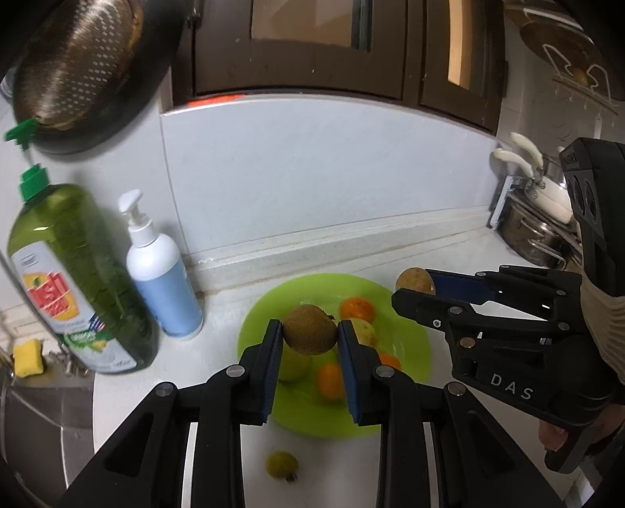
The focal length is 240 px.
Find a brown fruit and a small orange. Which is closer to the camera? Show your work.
Brown fruit: at (309, 328), depth ≈ 11.0 cm
Small orange: at (359, 307), depth ≈ 27.1 cm
Comparison: 11.0 < 27.1
Closer to the camera: brown fruit
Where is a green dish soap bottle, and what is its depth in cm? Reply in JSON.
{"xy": [111, 323], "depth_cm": 16.8}
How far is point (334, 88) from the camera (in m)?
0.288
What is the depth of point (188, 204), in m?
0.256
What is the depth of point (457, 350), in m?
0.081
